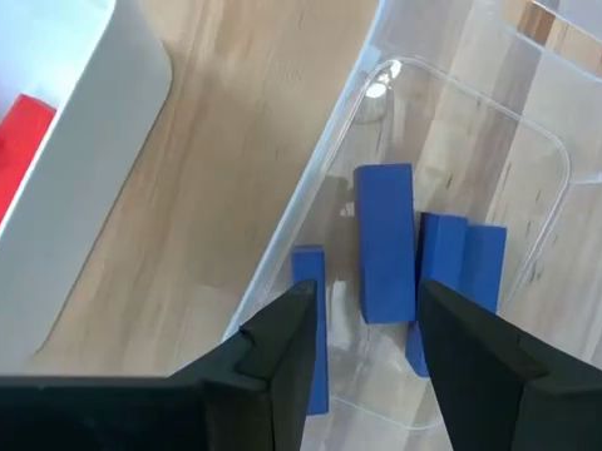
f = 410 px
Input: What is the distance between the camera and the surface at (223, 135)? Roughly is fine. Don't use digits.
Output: twenty centimetres
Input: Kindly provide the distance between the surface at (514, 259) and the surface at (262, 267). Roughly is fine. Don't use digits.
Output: thirteen centimetres
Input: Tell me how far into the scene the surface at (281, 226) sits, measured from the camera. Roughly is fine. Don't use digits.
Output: twenty-one centimetres
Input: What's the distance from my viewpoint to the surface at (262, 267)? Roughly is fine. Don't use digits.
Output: twenty-one centimetres
